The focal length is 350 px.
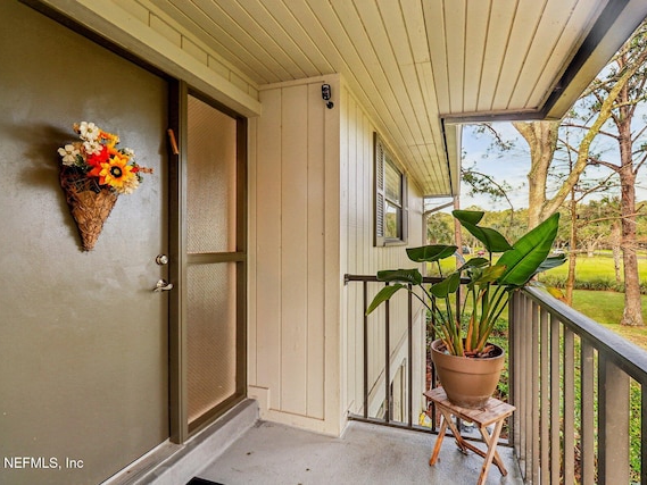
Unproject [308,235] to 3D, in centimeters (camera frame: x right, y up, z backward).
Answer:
(-10, 5, -239)

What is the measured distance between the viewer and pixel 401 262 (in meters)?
5.70

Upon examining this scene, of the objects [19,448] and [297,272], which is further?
[297,272]

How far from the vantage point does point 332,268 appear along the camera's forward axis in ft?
7.60

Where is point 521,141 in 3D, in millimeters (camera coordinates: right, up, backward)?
(6168, 3159, -10900)

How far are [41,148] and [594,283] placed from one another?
10.2 meters

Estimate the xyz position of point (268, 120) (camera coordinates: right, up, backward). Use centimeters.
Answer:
(-39, 88, -251)

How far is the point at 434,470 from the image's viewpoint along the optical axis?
6.22 ft

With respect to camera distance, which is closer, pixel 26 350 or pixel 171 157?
pixel 26 350

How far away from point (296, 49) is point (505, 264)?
1.66 metres

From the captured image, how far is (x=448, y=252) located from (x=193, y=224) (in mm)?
1472

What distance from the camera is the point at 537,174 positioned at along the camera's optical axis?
9085 millimetres

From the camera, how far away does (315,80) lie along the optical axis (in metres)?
2.38

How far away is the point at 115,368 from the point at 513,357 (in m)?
2.16

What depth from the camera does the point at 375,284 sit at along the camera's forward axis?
3352 mm

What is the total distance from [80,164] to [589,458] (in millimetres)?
2070

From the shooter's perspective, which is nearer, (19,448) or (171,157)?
(19,448)

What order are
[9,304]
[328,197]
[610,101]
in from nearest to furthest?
[9,304] → [328,197] → [610,101]

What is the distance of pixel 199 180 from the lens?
6.93 feet

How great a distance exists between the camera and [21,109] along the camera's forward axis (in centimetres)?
126

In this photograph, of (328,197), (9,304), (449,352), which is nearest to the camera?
(9,304)

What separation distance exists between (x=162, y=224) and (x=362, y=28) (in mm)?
1491

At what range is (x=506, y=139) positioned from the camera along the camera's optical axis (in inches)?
433
